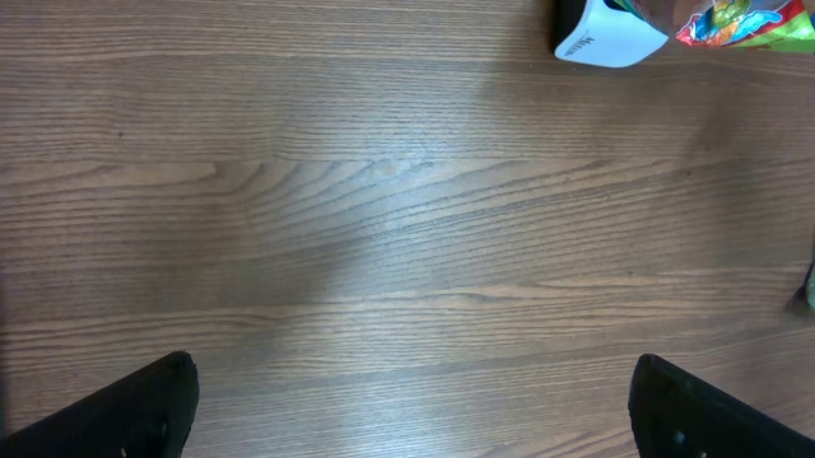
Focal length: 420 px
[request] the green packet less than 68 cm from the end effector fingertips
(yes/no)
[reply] yes
